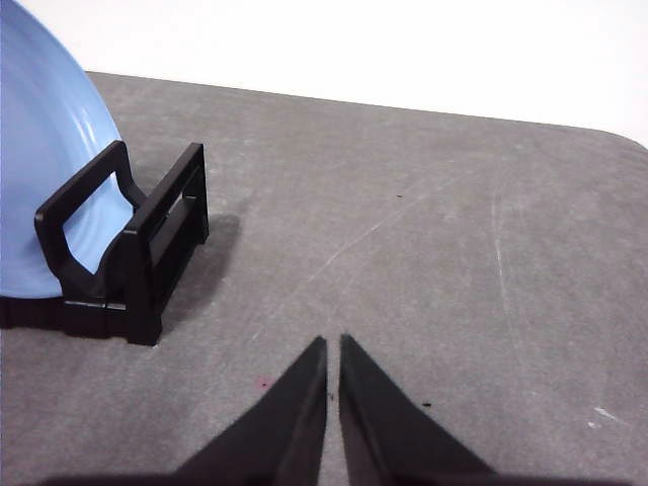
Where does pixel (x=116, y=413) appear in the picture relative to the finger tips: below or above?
Pixel (x=116, y=413) appears below the finger tips in the picture.
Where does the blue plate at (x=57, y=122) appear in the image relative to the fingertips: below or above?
In the image, the blue plate at (x=57, y=122) is above the fingertips.
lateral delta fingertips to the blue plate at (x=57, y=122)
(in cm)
It's 19.7 cm to the left.
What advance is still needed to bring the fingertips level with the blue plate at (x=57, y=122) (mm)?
About 234 mm, forward only.
